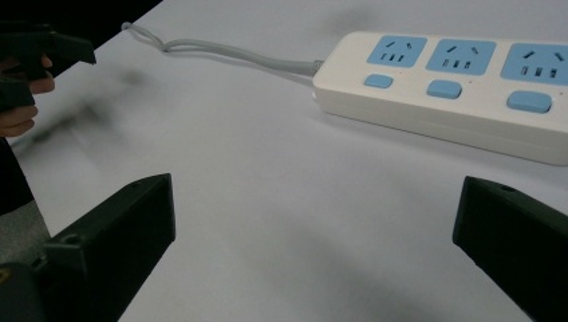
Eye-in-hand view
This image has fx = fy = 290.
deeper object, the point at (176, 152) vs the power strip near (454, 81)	point at (176, 152)
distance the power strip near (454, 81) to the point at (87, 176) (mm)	333
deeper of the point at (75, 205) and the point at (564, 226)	point at (75, 205)
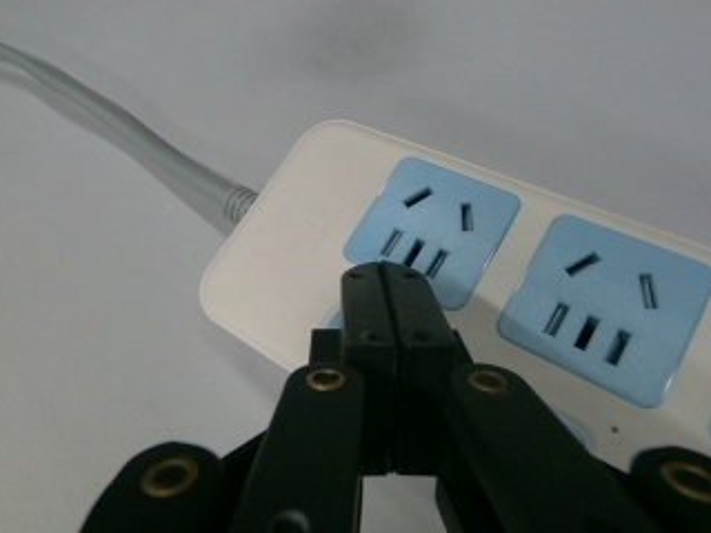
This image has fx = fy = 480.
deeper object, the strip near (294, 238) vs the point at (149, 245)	point at (149, 245)
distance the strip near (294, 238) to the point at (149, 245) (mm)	77
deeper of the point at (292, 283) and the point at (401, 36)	point at (401, 36)
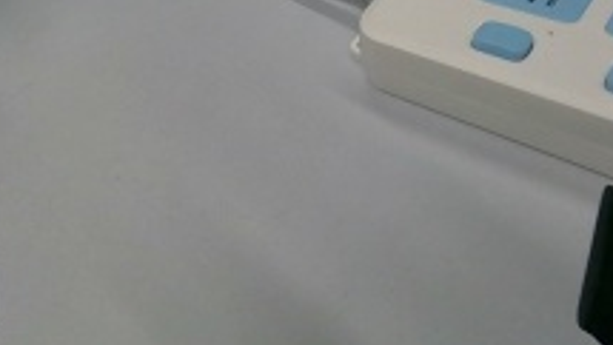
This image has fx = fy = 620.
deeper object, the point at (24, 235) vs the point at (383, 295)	point at (24, 235)
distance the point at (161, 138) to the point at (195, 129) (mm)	15
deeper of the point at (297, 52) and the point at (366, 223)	point at (297, 52)
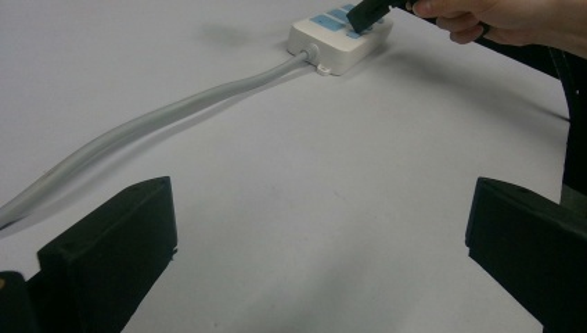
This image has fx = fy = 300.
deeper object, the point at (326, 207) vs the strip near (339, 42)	strip near (339, 42)
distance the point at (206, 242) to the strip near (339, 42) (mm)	241
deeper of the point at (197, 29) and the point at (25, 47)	point at (197, 29)
